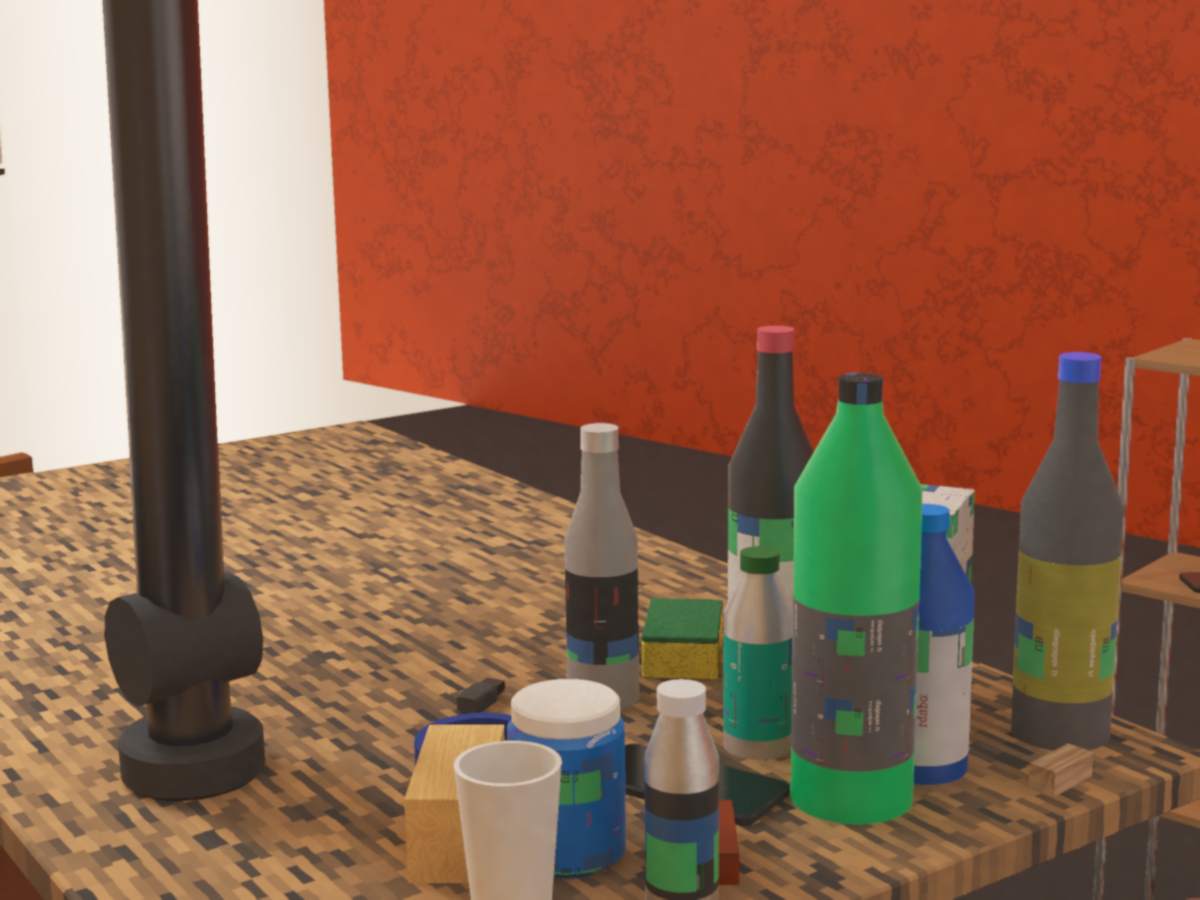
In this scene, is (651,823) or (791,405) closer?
(651,823)

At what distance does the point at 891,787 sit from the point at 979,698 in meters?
0.25

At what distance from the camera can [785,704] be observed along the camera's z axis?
133.7 cm

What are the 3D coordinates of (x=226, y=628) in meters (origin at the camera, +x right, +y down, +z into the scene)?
(-0.273, 0.131, 1.284)

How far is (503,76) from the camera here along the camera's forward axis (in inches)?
233.93

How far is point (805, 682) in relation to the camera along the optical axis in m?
1.23

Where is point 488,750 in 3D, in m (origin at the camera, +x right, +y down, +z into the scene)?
(-0.069, 0.187, 1.093)

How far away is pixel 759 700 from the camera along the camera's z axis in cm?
132.8

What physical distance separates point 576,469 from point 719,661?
12.945 feet

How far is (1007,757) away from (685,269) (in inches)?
169.83

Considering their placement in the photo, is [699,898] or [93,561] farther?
[93,561]

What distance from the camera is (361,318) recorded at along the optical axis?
6.68 metres

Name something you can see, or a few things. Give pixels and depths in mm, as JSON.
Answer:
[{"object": "bottle", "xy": [681, 798], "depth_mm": 1084}, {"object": "block", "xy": [1060, 770], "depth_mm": 1271}]

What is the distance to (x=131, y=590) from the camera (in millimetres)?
1754

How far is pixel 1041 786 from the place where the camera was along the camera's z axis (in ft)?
4.19

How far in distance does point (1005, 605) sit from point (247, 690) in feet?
9.77

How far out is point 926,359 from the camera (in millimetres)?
5045

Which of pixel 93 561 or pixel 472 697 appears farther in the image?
pixel 93 561
